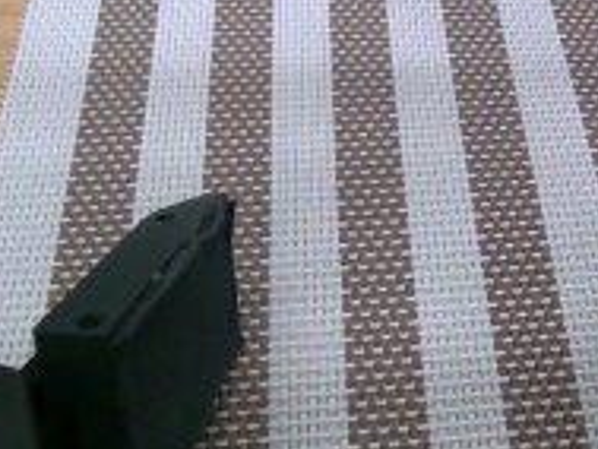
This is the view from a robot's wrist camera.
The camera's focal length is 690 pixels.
### Estimate the camera's range to the surface at <441, 219>. Measure in mm. Format: JSON
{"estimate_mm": 112}

### distance from camera to the surface at <590, 169>? Measure in mm. Format: JSON
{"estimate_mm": 114}

### Estimate the camera's range to the surface at <558, 128>. Measure in mm. Format: JSON
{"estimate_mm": 118}

### What depth does the camera see the surface at <49, 238> at? Measure in mm. Format: JSON
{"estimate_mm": 119}

### Depth reading at the surface at <393, 36>? Measure in mm. Format: JSON
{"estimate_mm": 132}

